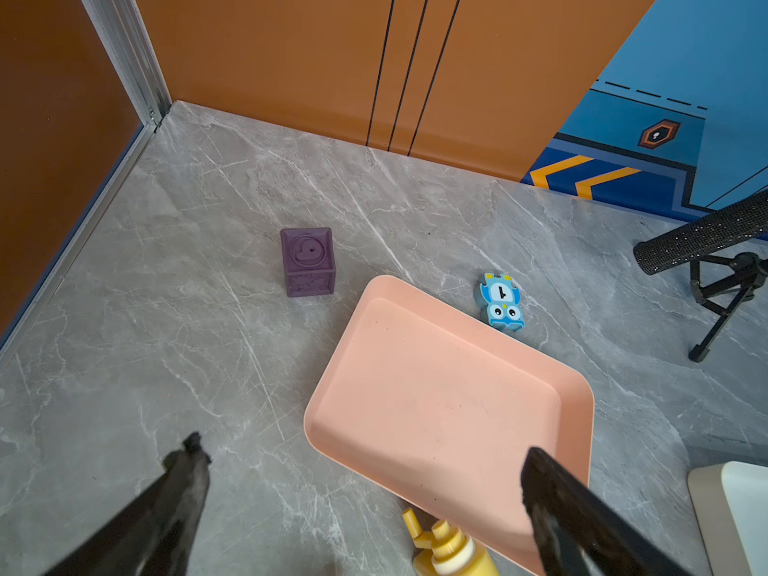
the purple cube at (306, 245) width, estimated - 5.3 cm
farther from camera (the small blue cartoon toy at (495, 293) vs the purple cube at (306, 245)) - the small blue cartoon toy
